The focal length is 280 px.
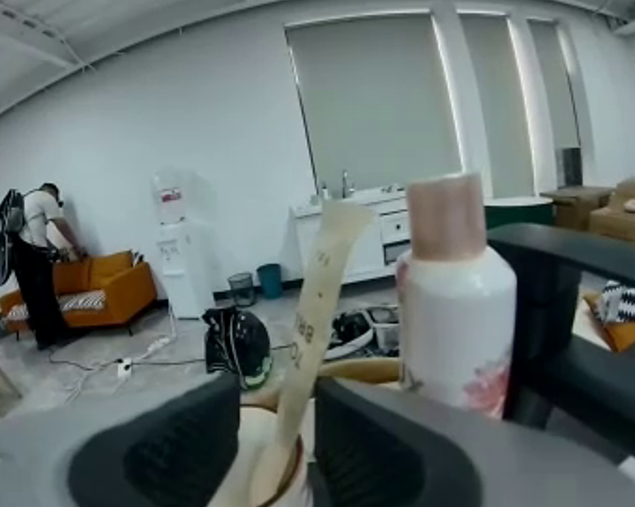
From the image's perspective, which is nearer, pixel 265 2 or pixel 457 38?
pixel 265 2

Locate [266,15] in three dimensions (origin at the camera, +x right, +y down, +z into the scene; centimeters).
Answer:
(-42.5, -230.3, 219.2)

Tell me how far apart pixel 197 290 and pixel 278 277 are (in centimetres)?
75.3

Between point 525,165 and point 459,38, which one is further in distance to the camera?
point 525,165

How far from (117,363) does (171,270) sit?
922 millimetres

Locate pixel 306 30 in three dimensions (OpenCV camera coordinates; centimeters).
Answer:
(-5.2, -217.4, 231.6)

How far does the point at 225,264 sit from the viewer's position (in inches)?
106.05

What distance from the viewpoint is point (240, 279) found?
2521mm

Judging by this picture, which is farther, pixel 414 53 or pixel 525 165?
pixel 525 165

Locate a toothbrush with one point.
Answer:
(310, 313)

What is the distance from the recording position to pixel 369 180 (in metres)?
2.702

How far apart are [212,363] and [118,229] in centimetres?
209.6

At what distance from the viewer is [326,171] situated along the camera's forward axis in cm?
263.7

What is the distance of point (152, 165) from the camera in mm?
2414

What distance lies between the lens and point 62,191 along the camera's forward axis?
2.355m

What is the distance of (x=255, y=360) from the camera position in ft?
4.432

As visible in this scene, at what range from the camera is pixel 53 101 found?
2.102m

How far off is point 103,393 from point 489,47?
4646mm
